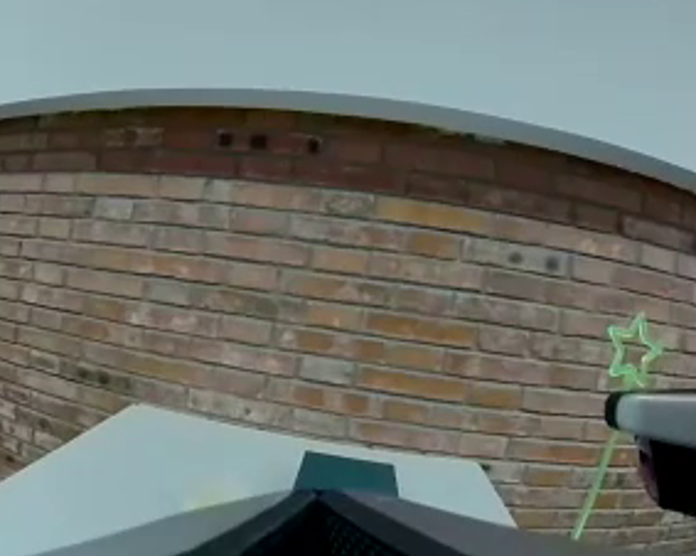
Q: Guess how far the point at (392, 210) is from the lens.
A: 760 mm
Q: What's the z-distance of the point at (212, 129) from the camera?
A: 766 mm
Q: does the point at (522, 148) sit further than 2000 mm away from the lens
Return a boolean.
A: False
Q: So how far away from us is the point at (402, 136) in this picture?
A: 760 mm
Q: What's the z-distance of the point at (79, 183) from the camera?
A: 772 mm
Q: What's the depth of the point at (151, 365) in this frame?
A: 764 mm
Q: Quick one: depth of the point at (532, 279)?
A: 754 mm
